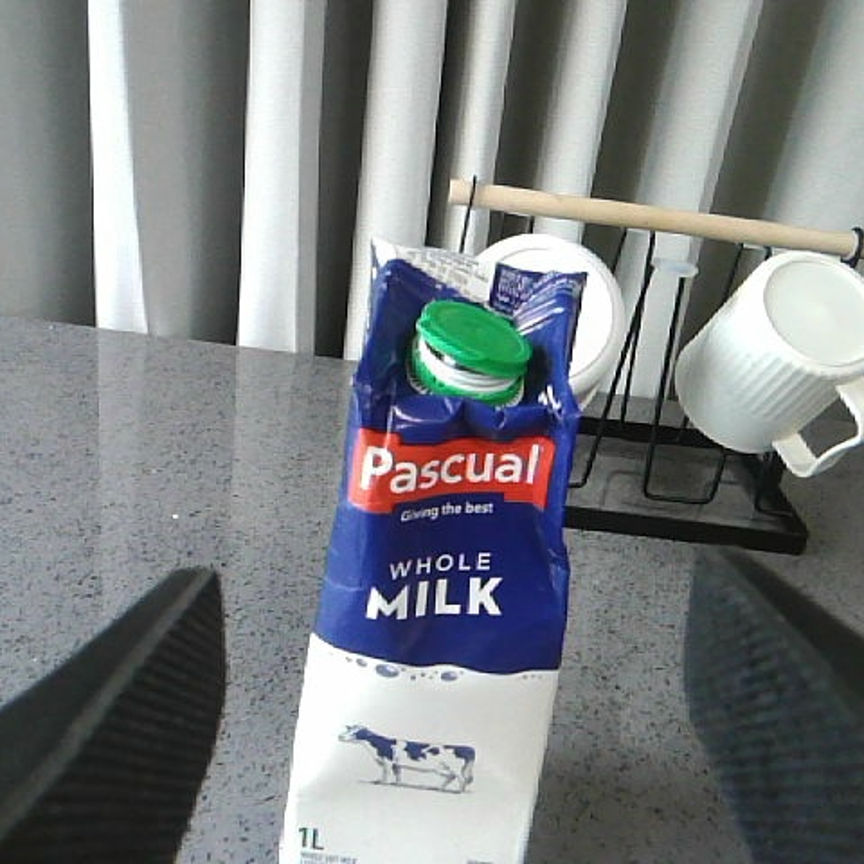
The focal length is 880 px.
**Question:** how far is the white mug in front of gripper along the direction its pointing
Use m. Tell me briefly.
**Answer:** Looks like 0.319 m.

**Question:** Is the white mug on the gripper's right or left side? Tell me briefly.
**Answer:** I'm going with right.

